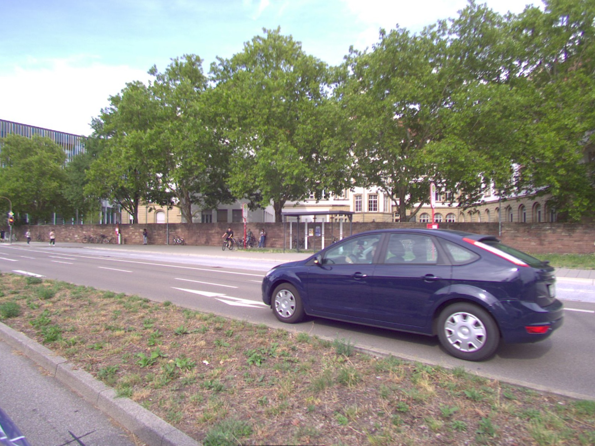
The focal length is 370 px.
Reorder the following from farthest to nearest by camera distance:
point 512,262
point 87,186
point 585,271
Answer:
point 87,186 → point 512,262 → point 585,271

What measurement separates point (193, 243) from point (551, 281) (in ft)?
114

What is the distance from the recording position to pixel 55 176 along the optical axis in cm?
5158

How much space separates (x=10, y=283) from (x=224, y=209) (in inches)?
1486

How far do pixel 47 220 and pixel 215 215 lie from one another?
28.5 meters

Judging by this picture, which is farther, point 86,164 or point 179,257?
point 86,164

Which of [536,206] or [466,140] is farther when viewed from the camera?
[536,206]

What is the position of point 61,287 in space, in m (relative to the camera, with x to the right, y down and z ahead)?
(-5.59, 1.49, 8.55)

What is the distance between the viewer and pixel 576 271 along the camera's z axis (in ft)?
12.0

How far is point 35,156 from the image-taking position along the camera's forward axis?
5257cm

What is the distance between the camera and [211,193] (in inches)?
1445

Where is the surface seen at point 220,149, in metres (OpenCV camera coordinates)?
(-6.42, -5.91, 30.54)

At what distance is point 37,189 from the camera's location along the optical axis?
5139cm

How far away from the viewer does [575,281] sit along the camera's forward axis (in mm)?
3626

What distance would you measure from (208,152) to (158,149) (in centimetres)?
400

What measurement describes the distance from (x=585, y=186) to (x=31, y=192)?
6263 cm

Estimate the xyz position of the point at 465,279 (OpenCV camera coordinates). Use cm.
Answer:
(184, 61, 418)

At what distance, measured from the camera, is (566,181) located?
85.0ft

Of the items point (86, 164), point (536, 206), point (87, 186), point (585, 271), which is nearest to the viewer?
point (585, 271)

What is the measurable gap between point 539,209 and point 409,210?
18.7 metres

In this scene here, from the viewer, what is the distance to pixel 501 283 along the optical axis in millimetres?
3955

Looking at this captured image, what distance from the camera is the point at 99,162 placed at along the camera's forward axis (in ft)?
114

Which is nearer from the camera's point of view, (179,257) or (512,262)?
(512,262)
